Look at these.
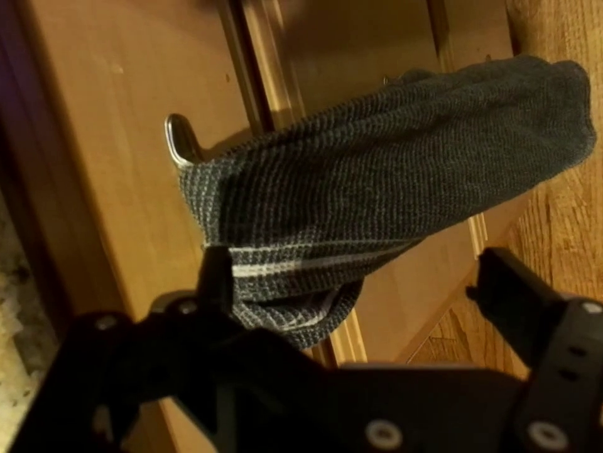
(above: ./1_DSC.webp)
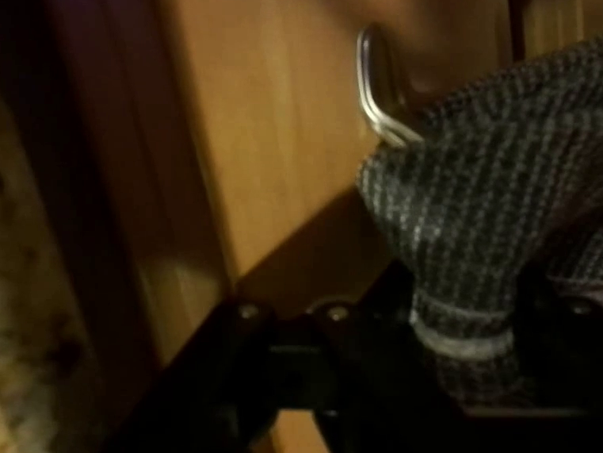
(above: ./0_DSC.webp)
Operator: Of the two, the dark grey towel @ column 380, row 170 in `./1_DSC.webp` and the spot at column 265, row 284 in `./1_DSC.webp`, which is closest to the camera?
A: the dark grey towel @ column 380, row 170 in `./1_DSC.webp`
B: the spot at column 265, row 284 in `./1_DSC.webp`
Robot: B: the spot at column 265, row 284 in `./1_DSC.webp`
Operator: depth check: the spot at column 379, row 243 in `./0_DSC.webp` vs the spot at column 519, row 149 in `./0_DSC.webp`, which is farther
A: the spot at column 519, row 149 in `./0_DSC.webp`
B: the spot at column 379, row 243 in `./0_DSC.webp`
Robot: B: the spot at column 379, row 243 in `./0_DSC.webp`
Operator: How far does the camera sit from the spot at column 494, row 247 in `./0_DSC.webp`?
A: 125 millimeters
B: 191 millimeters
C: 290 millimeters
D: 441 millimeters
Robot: A: 125 millimeters
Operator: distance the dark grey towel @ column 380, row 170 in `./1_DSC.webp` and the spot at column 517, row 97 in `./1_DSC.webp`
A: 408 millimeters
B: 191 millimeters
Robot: B: 191 millimeters
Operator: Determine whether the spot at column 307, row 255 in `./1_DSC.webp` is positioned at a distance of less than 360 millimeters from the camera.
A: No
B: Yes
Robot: B: Yes
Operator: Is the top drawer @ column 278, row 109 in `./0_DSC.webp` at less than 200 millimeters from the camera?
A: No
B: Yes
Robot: B: Yes
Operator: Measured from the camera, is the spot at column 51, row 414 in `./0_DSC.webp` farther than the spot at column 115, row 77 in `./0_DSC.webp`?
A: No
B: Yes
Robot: A: No
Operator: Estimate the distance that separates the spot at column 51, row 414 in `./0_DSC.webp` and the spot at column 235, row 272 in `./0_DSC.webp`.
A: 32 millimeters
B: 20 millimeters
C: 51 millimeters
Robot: C: 51 millimeters
